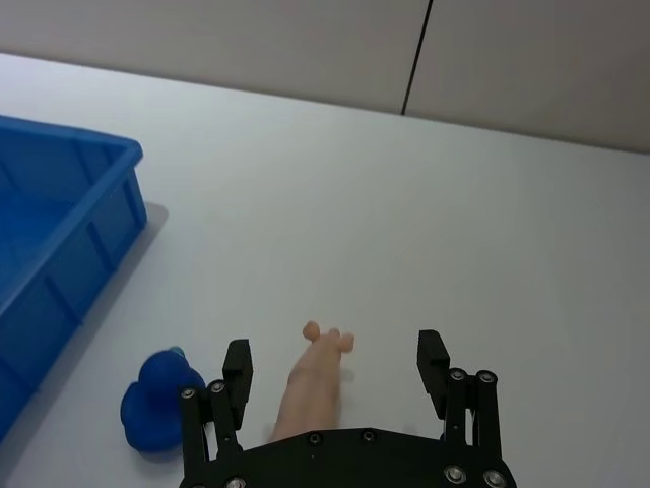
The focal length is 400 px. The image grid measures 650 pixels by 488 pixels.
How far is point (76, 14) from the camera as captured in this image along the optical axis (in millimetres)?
466

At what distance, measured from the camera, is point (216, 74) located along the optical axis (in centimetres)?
50.1

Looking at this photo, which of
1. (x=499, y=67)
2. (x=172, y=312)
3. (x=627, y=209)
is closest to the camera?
(x=172, y=312)

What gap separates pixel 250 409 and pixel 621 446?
232mm

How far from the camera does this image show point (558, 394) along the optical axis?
267 mm

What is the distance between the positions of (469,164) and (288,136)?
0.20 m

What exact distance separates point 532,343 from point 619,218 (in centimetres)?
20.8

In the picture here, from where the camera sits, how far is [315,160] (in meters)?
0.41

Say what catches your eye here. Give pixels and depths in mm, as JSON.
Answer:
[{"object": "pink doll", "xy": [311, 381], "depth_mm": 209}]

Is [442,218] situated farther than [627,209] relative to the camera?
No

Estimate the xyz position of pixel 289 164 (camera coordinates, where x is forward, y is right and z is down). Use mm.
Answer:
(407, -34, -82)

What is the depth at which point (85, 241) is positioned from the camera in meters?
0.25

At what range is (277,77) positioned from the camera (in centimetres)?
49.4

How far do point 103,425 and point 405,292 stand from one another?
22.0 cm

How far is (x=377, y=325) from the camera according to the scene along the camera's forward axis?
29.1 centimetres

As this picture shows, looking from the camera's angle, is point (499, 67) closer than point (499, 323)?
No

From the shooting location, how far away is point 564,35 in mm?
416

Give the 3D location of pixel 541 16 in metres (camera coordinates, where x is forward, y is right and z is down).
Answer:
(0.407, 0.225, -0.234)
